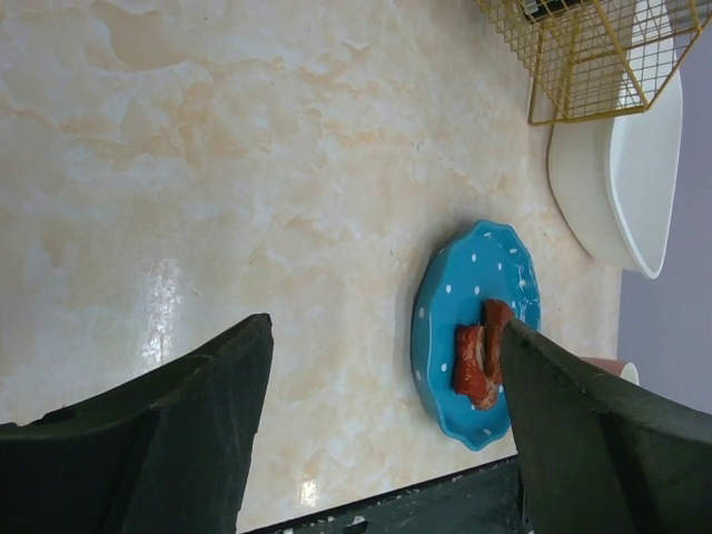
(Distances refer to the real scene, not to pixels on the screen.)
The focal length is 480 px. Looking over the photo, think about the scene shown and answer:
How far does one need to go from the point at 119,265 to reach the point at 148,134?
0.063 metres

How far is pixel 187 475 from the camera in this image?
88mm

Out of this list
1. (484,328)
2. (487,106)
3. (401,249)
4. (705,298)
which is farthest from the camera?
(705,298)

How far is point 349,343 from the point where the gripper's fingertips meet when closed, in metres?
0.180

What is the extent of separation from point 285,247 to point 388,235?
94 mm

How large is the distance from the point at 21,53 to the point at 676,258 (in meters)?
0.891

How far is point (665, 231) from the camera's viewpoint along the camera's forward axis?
649mm

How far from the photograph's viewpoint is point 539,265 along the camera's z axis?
540 mm

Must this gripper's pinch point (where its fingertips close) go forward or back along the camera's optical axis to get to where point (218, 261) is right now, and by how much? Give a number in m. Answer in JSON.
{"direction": "forward", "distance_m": 0.107}

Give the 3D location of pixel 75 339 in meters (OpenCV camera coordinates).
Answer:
(-0.120, 0.031, 0.210)

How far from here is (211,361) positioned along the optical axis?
0.105 metres

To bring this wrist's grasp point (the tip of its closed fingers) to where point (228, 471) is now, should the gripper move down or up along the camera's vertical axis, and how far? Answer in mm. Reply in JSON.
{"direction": "down", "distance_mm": 28}

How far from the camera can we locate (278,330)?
0.285 metres

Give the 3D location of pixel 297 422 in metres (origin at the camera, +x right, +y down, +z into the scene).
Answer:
(-0.035, 0.095, 0.296)

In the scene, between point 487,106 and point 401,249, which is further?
point 487,106

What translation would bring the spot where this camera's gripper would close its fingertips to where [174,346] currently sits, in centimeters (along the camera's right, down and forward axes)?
(-9.7, 2.0, 9.1)

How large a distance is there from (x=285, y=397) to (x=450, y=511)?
22.0 cm

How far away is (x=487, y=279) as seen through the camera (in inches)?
17.19

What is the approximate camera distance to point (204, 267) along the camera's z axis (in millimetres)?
251

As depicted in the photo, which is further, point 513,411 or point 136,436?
point 513,411

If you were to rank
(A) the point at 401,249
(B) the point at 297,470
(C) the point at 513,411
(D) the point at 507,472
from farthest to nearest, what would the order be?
1. (D) the point at 507,472
2. (A) the point at 401,249
3. (B) the point at 297,470
4. (C) the point at 513,411

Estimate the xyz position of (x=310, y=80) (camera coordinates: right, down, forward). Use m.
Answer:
(-0.028, -0.115, 0.299)

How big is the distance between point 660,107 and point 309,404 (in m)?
0.738

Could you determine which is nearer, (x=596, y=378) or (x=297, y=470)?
(x=596, y=378)

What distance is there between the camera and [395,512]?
36.2cm

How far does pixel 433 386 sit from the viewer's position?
0.377 meters

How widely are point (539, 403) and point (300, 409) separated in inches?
8.34
